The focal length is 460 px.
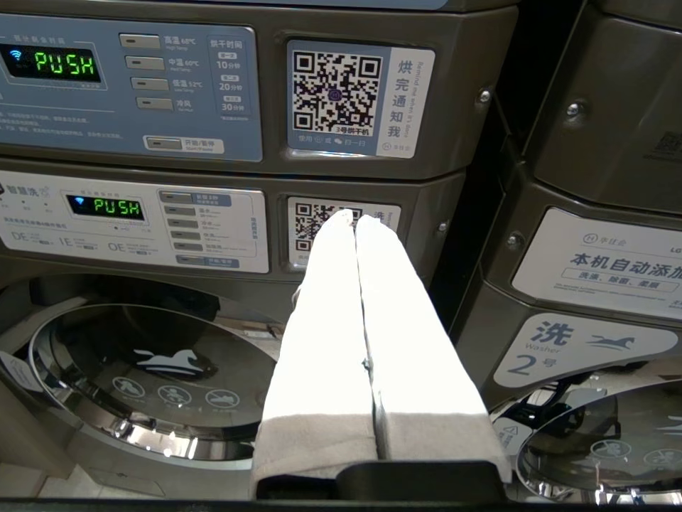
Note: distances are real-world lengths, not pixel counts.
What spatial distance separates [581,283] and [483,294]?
0.095 metres

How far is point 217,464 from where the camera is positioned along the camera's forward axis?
2.719 feet

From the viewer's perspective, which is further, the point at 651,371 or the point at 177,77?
the point at 651,371

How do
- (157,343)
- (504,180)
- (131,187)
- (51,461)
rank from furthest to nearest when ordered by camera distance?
1. (51,461)
2. (157,343)
3. (504,180)
4. (131,187)

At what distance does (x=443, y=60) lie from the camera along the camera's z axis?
319mm

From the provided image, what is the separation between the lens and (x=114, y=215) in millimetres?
419

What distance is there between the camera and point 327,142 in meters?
0.363

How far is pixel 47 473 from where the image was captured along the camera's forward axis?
3.519ft

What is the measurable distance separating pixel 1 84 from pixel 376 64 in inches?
10.91

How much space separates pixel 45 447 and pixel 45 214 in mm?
799

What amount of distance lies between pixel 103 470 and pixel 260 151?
95.1 centimetres

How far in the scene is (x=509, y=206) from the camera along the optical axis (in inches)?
17.28

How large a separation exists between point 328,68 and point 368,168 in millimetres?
88

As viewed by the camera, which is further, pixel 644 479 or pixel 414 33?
pixel 644 479

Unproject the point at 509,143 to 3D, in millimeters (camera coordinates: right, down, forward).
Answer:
(146, -99, 418)

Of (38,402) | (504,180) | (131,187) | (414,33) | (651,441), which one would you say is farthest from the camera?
(38,402)

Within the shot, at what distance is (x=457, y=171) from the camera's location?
1.325 feet

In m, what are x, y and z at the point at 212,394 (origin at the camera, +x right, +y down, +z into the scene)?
(-0.195, 0.208, 0.693)

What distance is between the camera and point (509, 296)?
487mm

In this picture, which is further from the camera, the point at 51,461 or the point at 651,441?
the point at 51,461

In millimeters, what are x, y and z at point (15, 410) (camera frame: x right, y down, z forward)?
(-621, 295, 845)

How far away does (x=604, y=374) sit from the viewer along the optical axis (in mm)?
555

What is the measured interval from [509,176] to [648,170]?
0.340 feet
